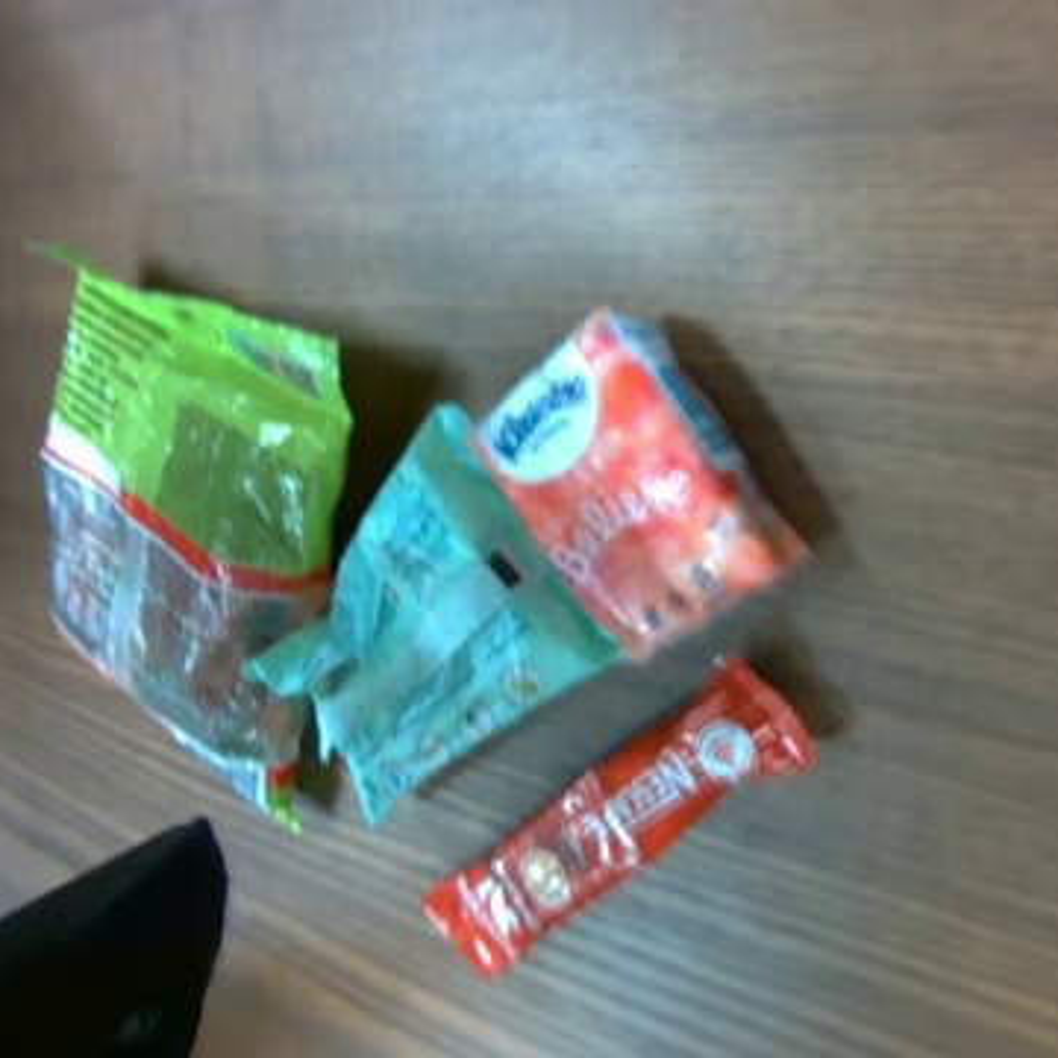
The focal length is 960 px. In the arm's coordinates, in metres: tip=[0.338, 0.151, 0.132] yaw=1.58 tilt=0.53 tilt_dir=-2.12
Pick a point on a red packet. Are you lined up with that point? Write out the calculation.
Red packet: at (727, 745)
Going straight down, the gripper lands at: (947, 595)
Offset right in the image ≈ -0.048 m
Offset up in the image ≈ -0.040 m
Image right, in the arm's axes = (cos(yaw), sin(yaw)) = (cos(1.58), sin(1.58)) = (-0.009, 1.000)
Image up, in the arm's axes = (-sin(yaw), cos(yaw)) = (-1.000, -0.009)
Move = offset right · image right + offset up · image up = -0.048 · (-0.009, 1.000) + (-0.040) · (-1.000, -0.009) = (0.040, -0.048) m
Target = tip + move = (0.338, 0.151) + (0.040, -0.048) = (0.378, 0.103) m
Length of the move = √(0.040² + (-0.048)²) = 0.062 m
Lined up (within 0.02 m)? 0.062 ≥ 0.02, so no
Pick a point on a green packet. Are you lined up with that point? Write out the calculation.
Green packet: at (454, 642)
Going straight down, the gripper lands at: (947, 595)
Offset right in the image ≈ -0.119 m
Offset up in the image ≈ -0.019 m
Image right, in the arm's axes = (cos(yaw), sin(yaw)) = (cos(1.58), sin(1.58)) = (-0.009, 1.000)
Image up, in the arm's axes = (-sin(yaw), cos(yaw)) = (-1.000, -0.009)
Move = offset right · image right + offset up · image up = -0.119 · (-0.009, 1.000) + (-0.019) · (-1.000, -0.009) = (0.020, -0.119) m
Target = tip + move = (0.338, 0.151) + (0.020, -0.119) = (0.358, 0.032) m
Length of the move = √(0.020² + (-0.119)²) = 0.121 m
Lined up (within 0.02 m)? 0.121 ≥ 0.02, so no
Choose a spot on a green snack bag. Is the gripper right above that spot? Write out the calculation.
Green snack bag: at (192, 459)
Going straight down, the gripper lands at: (947, 595)
Offset right in the image ≈ -0.225 m
Offset up in the image ≈ 0.023 m
Image right, in the arm's axes = (cos(yaw), sin(yaw)) = (cos(1.58), sin(1.58)) = (-0.009, 1.000)
Image up, in the arm's axes = (-sin(yaw), cos(yaw)) = (-1.000, -0.009)
Move = offset right · image right + offset up · image up = -0.225 · (-0.009, 1.000) + 0.023 · (-1.000, -0.009) = (-0.021, -0.225) m
Target = tip + move = (0.338, 0.151) + (-0.021, -0.225) = (0.317, -0.074) m
Length of the move = √((-0.021)² + (-0.225)²) = 0.226 m
Lined up (within 0.02 m)? 0.226 ≥ 0.02, so no
